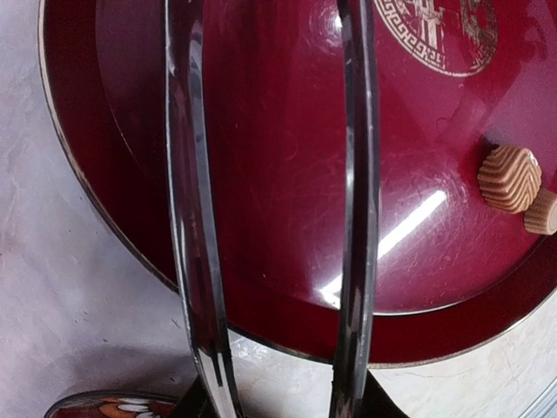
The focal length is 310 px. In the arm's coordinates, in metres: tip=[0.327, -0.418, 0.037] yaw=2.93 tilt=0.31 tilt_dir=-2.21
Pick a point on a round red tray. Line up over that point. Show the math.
Round red tray: pixel (466, 67)
Going straight down, the gripper lands at: (283, 361)
Gap right in the image ≈ 0.087 m
Gap up in the image ≈ 0.107 m
Image right, in the arm's axes = (cos(yaw), sin(yaw)) = (cos(2.93), sin(2.93)) = (-0.978, 0.210)
Image up, in the arm's axes = (-sin(yaw), cos(yaw)) = (-0.210, -0.978)
Move = gap right · image right + gap up · image up = 0.087 · (-0.978, 0.210) + 0.107 · (-0.210, -0.978) = (-0.108, -0.086) m
New position = tip + move = (0.327, -0.418) + (-0.108, -0.086) = (0.219, -0.504) m
Length of the move = √((-0.108)² + (-0.086)²) = 0.138 m
Lined up before moving (within 0.02 m)? 0.138 ≥ 0.02, so no
